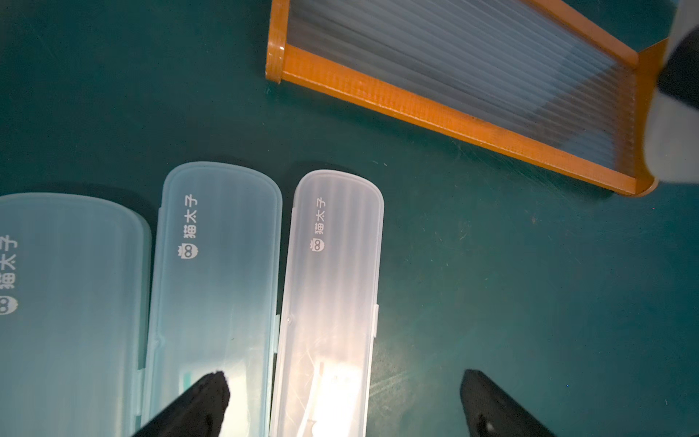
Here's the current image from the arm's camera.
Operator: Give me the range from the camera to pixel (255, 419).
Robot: That's 16.7 centimeters.
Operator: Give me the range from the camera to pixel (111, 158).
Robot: That's 15.4 centimeters.
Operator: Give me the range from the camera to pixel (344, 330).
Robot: That's 18.7 centimeters.
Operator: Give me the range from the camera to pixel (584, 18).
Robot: That's 29.3 centimeters.
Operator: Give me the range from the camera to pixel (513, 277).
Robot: That's 26.7 centimeters.
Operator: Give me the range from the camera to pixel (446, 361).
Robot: That's 23.2 centimeters.
